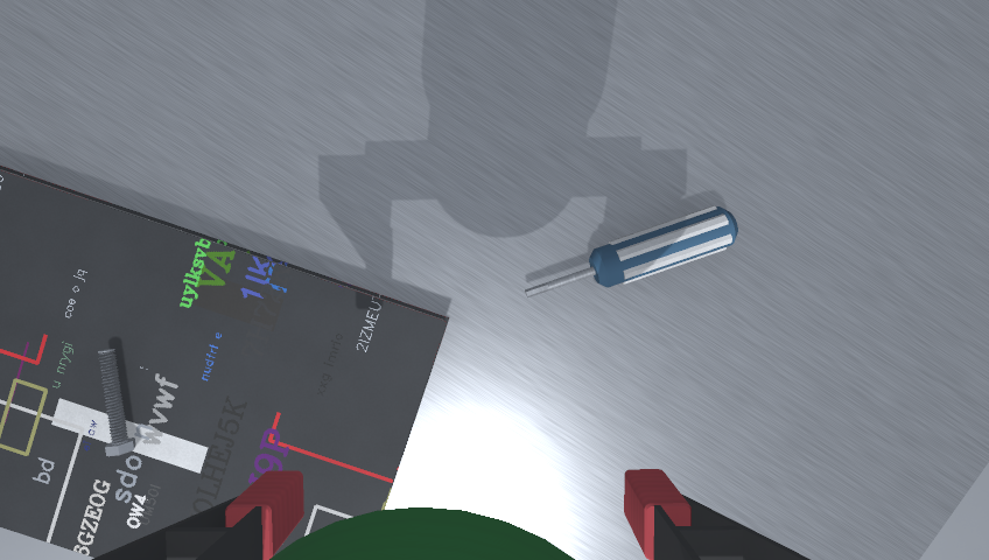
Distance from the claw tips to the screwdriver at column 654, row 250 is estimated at 12 cm.
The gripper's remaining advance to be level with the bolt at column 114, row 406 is 7 cm.
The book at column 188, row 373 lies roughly 15 cm from the fingertips.
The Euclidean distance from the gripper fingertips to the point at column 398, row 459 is 9 cm.
